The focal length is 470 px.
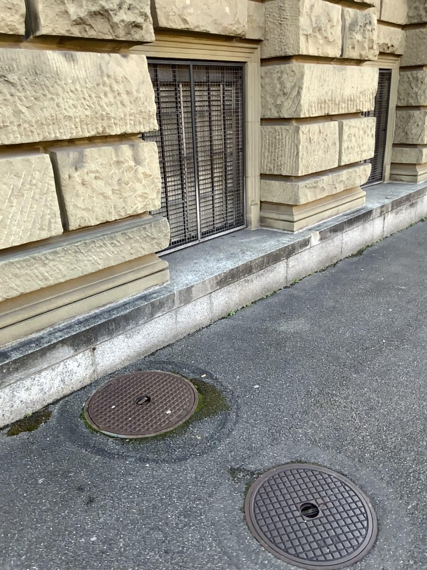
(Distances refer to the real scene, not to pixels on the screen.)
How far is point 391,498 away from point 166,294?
6.09 ft

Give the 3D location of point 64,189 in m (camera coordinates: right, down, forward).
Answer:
(-0.83, -0.50, 2.65)

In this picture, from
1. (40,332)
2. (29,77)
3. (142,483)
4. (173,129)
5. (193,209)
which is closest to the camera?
(142,483)

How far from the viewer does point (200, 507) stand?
1993mm

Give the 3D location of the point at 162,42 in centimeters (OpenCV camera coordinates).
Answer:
(-37, -172, 343)

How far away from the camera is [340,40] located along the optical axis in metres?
4.51

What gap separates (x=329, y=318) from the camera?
374 cm

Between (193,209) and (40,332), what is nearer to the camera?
(40,332)

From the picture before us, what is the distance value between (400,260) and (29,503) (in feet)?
13.8

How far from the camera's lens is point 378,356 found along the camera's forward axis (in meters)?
3.17

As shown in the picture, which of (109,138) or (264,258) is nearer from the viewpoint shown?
(109,138)

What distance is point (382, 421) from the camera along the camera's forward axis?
8.29 feet

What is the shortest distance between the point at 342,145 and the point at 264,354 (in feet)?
9.20

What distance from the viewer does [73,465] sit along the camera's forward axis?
223cm

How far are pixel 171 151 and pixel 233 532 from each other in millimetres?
2991

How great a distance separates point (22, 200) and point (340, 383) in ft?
6.91

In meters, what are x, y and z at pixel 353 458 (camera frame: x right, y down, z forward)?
(0.68, 0.87, 2.27)

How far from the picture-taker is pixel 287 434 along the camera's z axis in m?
2.44

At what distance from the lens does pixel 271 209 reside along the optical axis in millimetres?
4641

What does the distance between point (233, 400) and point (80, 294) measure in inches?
44.8

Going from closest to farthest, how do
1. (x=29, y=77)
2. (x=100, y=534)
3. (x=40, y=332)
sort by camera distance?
(x=100, y=534), (x=29, y=77), (x=40, y=332)

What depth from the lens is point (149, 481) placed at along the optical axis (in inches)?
84.1

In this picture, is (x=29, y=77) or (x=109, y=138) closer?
(x=29, y=77)
